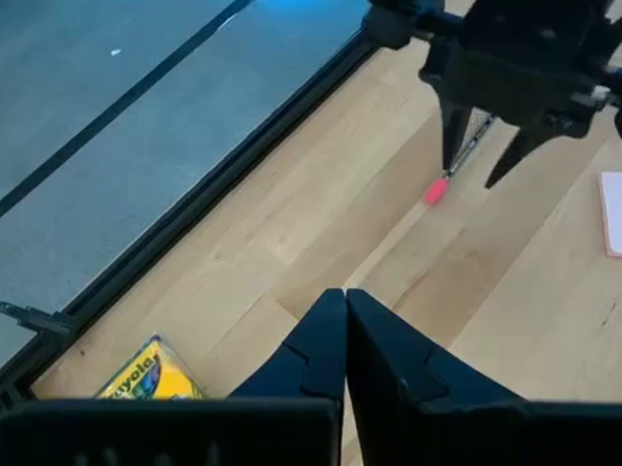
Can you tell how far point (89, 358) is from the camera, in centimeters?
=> about 37.7 centimeters
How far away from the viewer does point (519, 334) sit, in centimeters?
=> about 33.8 centimeters
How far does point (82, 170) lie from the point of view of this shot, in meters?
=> about 1.568 meters
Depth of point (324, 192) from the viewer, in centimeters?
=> about 42.1 centimeters
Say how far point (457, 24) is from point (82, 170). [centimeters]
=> about 158.8 centimeters
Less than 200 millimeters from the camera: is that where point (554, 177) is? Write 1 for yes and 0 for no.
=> 0
